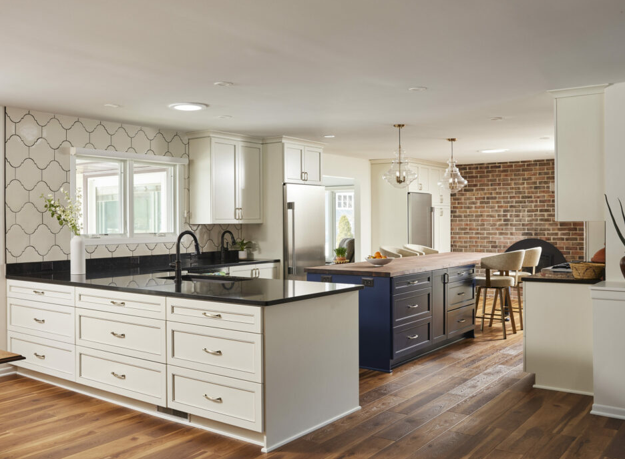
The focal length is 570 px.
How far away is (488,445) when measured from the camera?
10.1 ft

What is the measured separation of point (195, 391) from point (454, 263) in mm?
3131

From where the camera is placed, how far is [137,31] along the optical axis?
9.20 ft

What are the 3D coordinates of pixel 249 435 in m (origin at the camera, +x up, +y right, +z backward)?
(-1.13, -0.35, -3.12)

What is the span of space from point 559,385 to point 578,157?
1676 mm

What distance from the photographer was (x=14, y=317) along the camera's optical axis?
4.63 metres

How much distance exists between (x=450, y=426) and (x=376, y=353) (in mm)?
1359

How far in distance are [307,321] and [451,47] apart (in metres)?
1.73

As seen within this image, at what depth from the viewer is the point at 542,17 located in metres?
2.64

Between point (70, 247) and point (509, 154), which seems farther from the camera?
point (509, 154)

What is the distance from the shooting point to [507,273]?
6.54 m

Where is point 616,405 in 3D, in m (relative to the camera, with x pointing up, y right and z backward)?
(-1.10, 1.90, -3.52)

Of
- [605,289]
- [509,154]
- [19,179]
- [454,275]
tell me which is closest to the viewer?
[605,289]

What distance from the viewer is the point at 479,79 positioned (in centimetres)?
380

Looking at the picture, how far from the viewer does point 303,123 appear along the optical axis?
552 centimetres

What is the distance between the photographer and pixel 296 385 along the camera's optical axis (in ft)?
10.4

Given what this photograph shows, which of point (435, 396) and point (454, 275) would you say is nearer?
point (435, 396)

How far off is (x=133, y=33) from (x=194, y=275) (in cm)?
201

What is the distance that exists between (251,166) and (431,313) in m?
2.57

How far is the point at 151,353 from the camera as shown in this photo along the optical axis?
3514mm

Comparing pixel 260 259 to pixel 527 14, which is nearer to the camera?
pixel 527 14

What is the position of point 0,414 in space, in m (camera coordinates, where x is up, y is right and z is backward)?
(-1.19, -2.01, -3.68)

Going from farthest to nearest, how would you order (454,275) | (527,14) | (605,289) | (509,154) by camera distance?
(509,154), (454,275), (605,289), (527,14)
